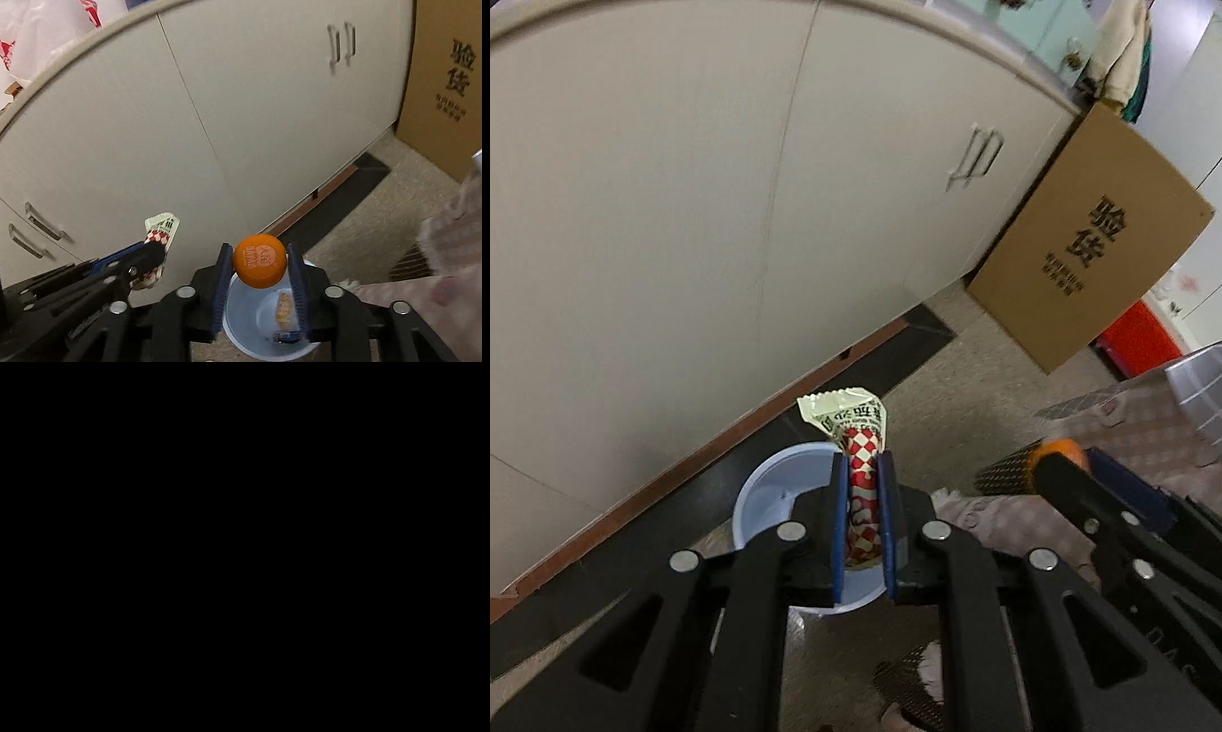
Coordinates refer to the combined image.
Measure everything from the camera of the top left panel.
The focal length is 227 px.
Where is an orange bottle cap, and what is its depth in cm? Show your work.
Position in the image: (259, 262)
Opposite edges: (260, 233), (260, 289)
Apparent size = 289 - 233 = 56 px
Physical size ≈ 3.1 cm
Distance from the camera = focal length × physical size / apparent size = 227 × 3.1 / 56 = 12.6 cm
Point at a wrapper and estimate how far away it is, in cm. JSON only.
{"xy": [161, 228], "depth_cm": 17.0}
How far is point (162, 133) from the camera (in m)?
0.344
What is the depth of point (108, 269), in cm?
9.7
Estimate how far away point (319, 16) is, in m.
0.364
